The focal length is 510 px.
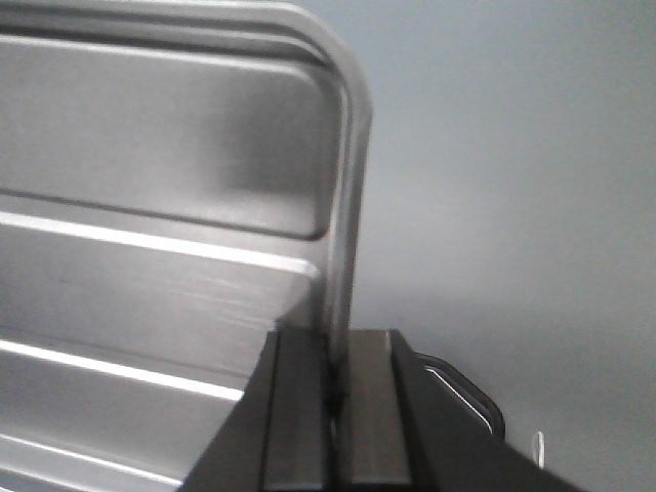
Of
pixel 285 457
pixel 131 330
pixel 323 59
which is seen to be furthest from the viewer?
pixel 131 330

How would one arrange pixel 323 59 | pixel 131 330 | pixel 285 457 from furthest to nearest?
1. pixel 131 330
2. pixel 323 59
3. pixel 285 457

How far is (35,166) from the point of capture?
131mm

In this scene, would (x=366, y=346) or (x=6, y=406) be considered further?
(x=6, y=406)

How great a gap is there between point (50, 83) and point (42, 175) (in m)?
0.02

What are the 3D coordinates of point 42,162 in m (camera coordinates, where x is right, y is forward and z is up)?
(-0.072, 0.130, 0.017)

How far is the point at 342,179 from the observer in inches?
4.35

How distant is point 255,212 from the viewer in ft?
0.39

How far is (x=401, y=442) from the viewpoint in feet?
0.27

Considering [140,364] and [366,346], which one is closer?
[366,346]

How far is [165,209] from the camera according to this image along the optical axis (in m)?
0.13

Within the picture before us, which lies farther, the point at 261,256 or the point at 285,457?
the point at 261,256

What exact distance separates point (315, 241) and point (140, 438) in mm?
90

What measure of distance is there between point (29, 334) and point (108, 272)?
1.55 inches

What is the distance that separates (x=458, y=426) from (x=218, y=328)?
0.08 m

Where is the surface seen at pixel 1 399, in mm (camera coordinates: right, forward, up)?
(-103, 161, -54)

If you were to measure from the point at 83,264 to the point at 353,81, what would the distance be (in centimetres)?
8.8

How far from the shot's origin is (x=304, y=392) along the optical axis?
0.291 ft

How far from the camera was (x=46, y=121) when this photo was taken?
125 mm

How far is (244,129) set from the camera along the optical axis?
0.370 feet

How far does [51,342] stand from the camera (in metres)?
0.15

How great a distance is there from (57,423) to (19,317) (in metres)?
0.04

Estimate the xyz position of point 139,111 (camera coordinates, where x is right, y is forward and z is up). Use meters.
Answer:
(-0.043, 0.118, 0.027)
